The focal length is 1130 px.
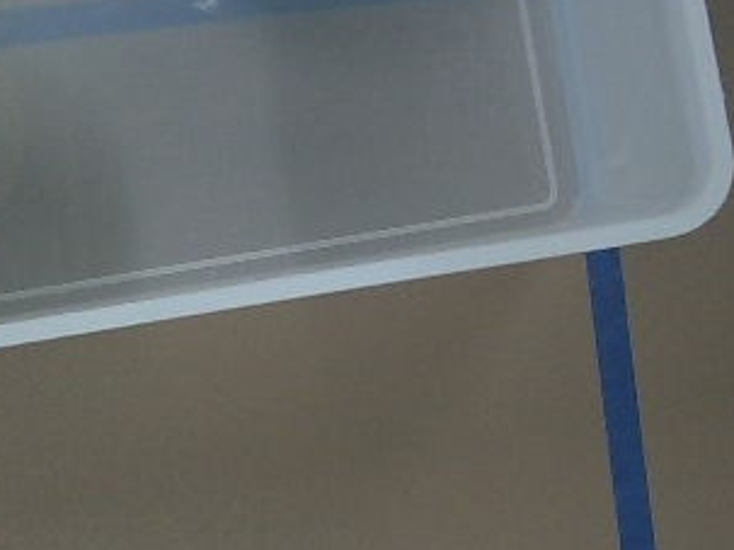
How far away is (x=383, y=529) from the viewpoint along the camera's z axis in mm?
313

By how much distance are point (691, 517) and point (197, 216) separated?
0.533 feet

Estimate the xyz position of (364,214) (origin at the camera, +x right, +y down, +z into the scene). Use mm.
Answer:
(-1, -17, 316)

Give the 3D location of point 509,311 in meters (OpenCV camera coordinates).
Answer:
(0.040, 0.010, 0.315)

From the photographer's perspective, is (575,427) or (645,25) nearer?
(645,25)

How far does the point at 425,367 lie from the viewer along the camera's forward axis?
1.032ft

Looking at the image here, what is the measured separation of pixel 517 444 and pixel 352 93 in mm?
109

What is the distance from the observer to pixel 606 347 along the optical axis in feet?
1.034

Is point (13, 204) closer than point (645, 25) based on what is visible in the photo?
No

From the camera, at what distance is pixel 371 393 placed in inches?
12.37

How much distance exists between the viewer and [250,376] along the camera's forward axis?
31.4 centimetres

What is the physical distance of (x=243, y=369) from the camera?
31.4 centimetres

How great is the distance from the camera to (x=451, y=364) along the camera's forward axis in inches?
12.39

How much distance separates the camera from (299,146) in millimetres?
317

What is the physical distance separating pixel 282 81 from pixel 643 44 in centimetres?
11.0

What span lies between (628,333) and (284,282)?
135 mm

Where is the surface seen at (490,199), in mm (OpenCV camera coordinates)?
(35, -21, 317)

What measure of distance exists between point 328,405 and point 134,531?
6.4 cm

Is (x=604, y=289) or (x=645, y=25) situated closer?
(x=645, y=25)

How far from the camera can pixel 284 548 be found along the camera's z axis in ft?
1.025
